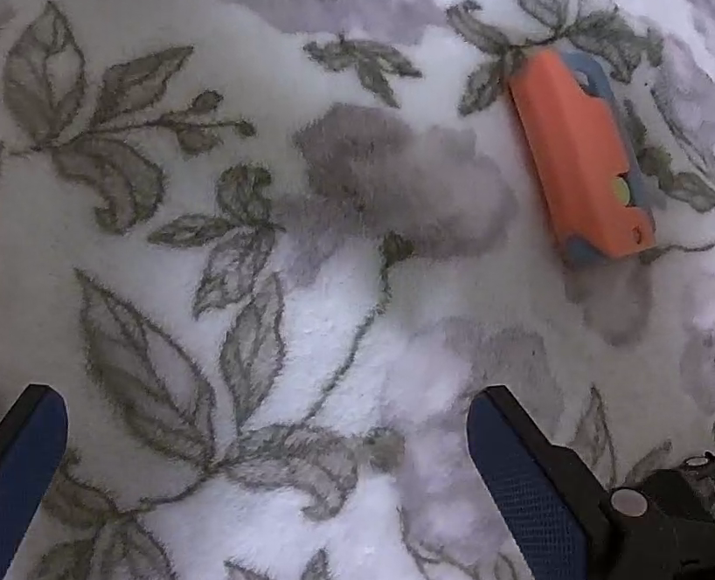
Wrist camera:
Operator: Estimate the camera's range to the surface at (156, 298). I need it in inches. Roughly is fine.
Robot: 5 in
Operator: which one is more distant the surface at (419, 249) or the surface at (572, 489)
Robot: The surface at (419, 249)
Operator: What distance is the surface at (336, 33) from the camera at? I need it in inches. Roughly is fine.
Robot: 6 in
Operator: What's the depth to the surface at (227, 234)? I need it in inches. Roughly is fine.
Robot: 6 in
Operator: Estimate the distance that separates the surface at (227, 234) and the surface at (156, 298). I need it in inches. Roughly is fine.
Robot: 1 in
Operator: Not the pixel distance, the real one: how far is the surface at (299, 477) from the surface at (336, 33)? I need it in inches. Roughly is fine.
Robot: 5 in
Operator: Range to the surface at (299, 477)? I need it in inches. Roughly is fine.
Robot: 5 in
Operator: please estimate depth for the surface at (388, 210)
I need it in inches. Roughly is fine.
Robot: 6 in
